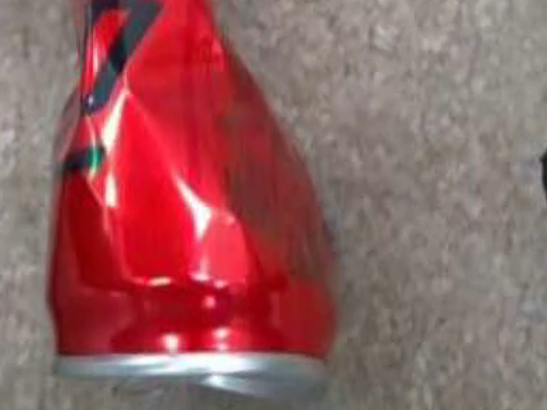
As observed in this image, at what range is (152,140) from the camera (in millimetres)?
107

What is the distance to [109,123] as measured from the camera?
10.9 cm

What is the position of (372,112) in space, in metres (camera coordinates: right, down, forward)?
(0.020, -0.015, 0.144)

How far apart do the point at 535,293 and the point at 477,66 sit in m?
0.04

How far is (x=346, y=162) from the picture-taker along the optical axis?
0.476ft

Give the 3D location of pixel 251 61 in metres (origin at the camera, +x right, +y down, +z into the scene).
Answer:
(-0.005, -0.024, 0.151)

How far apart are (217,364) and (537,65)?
79 mm

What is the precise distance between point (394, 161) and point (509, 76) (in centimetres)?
2.5

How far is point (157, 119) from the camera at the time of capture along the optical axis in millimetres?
108

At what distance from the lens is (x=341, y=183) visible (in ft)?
0.47

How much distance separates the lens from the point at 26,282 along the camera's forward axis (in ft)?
0.52

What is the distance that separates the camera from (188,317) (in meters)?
0.10

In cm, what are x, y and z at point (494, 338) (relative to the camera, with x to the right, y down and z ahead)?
(4.2, 1.9, 13.7)

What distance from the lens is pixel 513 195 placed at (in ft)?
0.45

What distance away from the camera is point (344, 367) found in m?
0.14

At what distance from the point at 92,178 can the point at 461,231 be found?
0.241 ft

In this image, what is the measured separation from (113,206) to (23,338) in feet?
0.22
